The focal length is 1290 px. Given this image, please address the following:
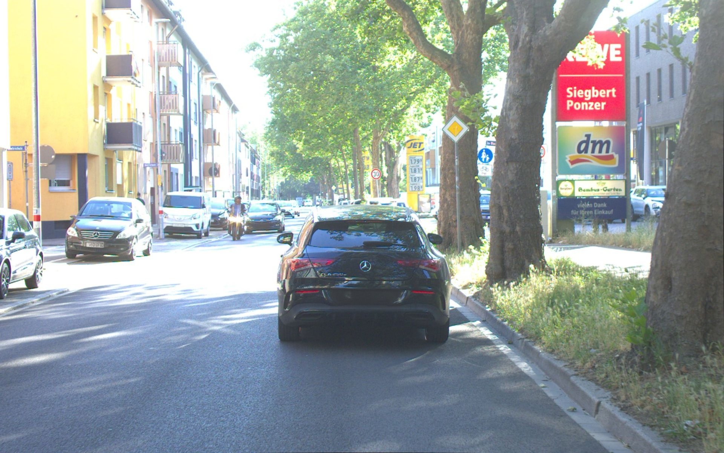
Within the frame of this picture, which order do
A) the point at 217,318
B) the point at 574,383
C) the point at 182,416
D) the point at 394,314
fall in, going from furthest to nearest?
1. the point at 217,318
2. the point at 394,314
3. the point at 574,383
4. the point at 182,416

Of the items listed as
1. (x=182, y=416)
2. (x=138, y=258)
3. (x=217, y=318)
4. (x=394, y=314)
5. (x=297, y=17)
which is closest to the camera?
(x=182, y=416)

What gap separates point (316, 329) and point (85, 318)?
5.50 m

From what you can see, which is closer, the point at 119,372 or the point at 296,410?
the point at 296,410

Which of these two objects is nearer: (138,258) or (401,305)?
(401,305)

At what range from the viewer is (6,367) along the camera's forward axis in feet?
39.6

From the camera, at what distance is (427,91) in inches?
2546

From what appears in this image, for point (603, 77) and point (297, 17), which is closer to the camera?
point (603, 77)

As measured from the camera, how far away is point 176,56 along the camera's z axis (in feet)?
239

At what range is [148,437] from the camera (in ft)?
26.9

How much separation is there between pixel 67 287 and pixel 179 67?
57.1 meters

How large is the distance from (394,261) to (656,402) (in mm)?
4157

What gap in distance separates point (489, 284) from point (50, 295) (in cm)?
722

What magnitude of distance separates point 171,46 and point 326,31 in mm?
11248

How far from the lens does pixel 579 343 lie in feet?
38.1

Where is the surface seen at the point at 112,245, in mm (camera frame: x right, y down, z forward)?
(-6231, 586, 32611)

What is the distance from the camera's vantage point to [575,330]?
12.8 metres

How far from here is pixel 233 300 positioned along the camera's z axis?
62.2 ft

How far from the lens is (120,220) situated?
33561 mm

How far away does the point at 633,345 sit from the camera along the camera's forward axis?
1055 cm

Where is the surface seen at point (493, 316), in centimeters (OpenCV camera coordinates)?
(169, 119, 1630)

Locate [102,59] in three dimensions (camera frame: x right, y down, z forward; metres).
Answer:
(-10.21, -6.40, 51.31)

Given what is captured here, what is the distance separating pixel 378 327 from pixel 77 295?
9958mm
